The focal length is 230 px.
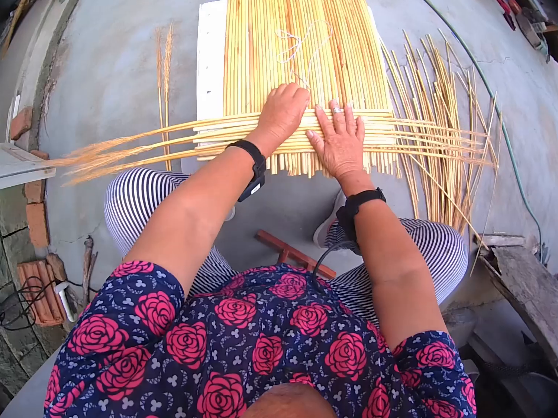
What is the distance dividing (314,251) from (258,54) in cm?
61.4

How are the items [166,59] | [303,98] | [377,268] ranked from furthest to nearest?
[166,59] → [303,98] → [377,268]

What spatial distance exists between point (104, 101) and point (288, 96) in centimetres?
74.2

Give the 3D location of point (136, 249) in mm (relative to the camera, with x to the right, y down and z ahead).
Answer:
(-146, 41, 200)

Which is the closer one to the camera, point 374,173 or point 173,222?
point 173,222

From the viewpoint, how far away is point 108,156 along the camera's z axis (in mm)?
417

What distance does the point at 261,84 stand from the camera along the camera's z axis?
1.389 ft

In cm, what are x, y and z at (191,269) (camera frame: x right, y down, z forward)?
(-9.8, 6.8, 23.7)

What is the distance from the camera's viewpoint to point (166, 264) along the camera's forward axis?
0.635 ft

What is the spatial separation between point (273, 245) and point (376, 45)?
65.5 centimetres

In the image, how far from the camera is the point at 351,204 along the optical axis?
0.376 metres

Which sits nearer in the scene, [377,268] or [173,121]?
[377,268]

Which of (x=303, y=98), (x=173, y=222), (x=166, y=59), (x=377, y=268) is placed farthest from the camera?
(x=166, y=59)

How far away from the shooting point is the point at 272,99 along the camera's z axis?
0.392 m

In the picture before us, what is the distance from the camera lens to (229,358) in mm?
156

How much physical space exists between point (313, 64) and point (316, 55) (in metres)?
0.024

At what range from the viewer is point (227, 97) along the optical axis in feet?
1.402

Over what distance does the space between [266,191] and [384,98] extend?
45.1 cm

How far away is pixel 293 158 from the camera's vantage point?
458mm

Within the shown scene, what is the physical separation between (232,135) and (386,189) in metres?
0.591

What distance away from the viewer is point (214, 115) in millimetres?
435

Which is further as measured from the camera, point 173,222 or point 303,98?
point 303,98

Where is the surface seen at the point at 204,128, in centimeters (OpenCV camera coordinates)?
(-15.0, -16.4, 42.7)
